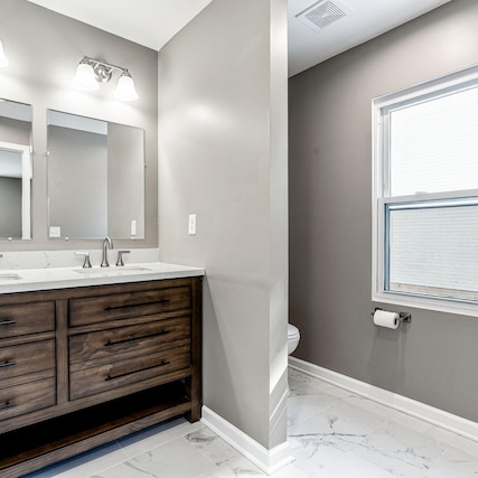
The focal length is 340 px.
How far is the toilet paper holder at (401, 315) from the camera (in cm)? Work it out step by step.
Endpoints: (371, 312), (411, 320)
Actual size ≈ 25.2 cm
Size in pixels = √((411 - 371)² + (320 - 312)²) = 41 px
Distance from the camera = focal length · actual size / size in pixels = 340 · 25.2 / 41 = 209.0 cm
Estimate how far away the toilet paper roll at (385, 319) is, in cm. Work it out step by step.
Endpoints: (372, 317), (400, 322)
Actual size ≈ 17.4 cm
Size in pixels = √((400 - 372)² + (322 - 317)²) = 28 px
Distance from the camera = focal length · actual size / size in pixels = 340 · 17.4 / 28 = 211.3 cm
